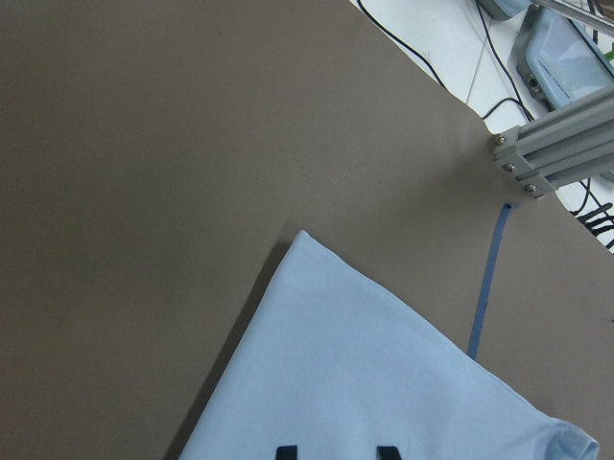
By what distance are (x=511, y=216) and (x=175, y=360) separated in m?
0.323

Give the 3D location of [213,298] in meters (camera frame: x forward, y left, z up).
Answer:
(0.245, 0.052, -0.036)

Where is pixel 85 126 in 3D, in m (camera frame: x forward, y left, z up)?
(0.232, 0.115, 0.056)

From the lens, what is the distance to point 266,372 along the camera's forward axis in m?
0.250

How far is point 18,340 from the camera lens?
0.640ft

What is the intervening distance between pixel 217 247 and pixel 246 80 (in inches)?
4.55

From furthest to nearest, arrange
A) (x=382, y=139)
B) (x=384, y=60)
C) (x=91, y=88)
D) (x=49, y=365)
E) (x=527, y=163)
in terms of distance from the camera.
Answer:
(x=527, y=163) > (x=384, y=60) > (x=382, y=139) > (x=91, y=88) > (x=49, y=365)

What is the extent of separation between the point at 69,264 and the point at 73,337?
0.035 meters

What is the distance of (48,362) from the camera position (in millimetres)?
199

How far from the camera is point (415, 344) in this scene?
1.024ft

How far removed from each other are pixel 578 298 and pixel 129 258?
0.415 metres

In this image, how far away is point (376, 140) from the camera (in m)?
0.342

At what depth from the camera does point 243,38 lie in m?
0.299

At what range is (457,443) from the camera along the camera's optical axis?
310 millimetres

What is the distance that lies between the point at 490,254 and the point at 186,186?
0.262 m

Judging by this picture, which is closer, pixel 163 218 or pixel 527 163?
pixel 163 218

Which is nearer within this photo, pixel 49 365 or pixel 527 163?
pixel 49 365

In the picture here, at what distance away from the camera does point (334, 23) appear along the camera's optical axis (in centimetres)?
34.9

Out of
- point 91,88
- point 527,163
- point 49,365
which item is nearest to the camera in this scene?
point 49,365

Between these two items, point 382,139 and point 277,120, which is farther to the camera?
point 382,139

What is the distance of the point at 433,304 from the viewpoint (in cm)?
33.1

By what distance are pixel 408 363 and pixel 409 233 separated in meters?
0.095

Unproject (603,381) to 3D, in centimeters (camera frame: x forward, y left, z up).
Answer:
(42.5, -28.4, -14.3)
